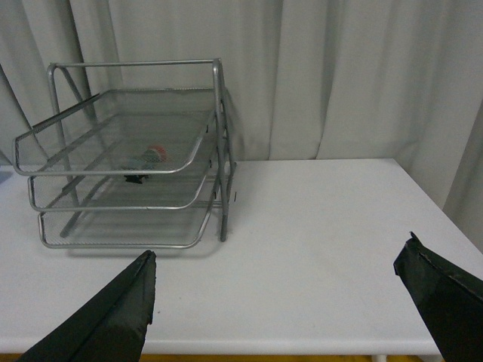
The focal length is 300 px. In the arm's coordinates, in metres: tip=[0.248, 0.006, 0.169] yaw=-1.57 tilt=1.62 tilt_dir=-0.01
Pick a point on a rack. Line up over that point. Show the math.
Rack: pixel (219, 150)
Where the gripper would land: below the image
Error right in the image ≈ -0.047 m
Error up in the image ≈ 0.372 m
Image right, in the arm's axes = (cos(yaw), sin(yaw)) = (cos(-1.57), sin(-1.57)) = (0.001, -1.000)
Image up, in the arm's axes = (-sin(yaw), cos(yaw)) = (1.000, 0.001)
Move = error right × image right + error up × image up = -0.047 × (0.001, -1.000) + 0.372 × (1.000, 0.001) = (0.372, 0.047) m
New position = tip + move = (0.248, 0.006) + (0.372, 0.047) = (0.620, 0.053) m
Distance to move = √(0.372² + 0.047²) = 0.375 m
Lined up already (within 0.02 m)? 0.375 ≥ 0.02, so no
